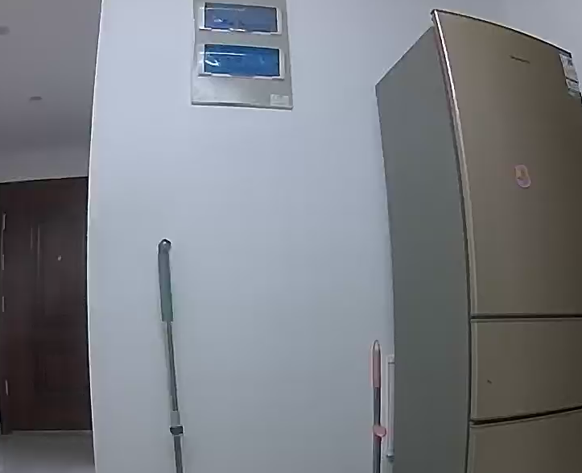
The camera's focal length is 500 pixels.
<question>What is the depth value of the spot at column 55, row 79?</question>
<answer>About 2.770 meters.</answer>
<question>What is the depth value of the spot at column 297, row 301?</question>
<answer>About 1.509 meters.</answer>
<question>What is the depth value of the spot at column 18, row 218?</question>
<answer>About 3.777 meters.</answer>
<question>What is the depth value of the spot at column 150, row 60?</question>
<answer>About 1.538 meters.</answer>
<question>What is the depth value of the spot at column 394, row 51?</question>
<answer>About 1.775 meters.</answer>
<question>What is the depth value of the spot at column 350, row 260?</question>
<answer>About 1.577 meters.</answer>
